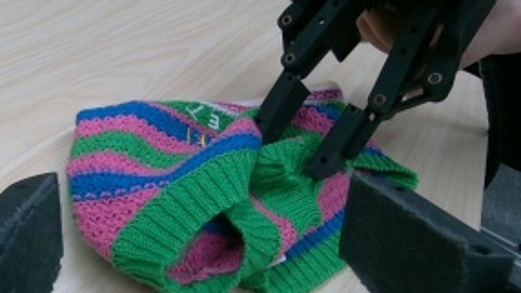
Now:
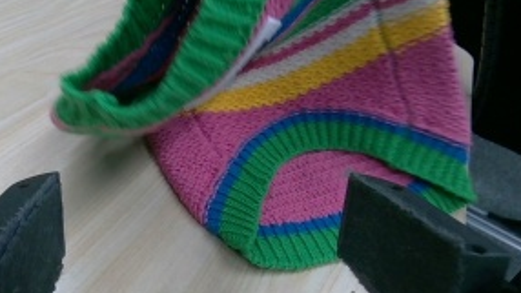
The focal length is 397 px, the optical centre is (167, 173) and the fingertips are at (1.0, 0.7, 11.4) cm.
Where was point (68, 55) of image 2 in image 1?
[106, 81]
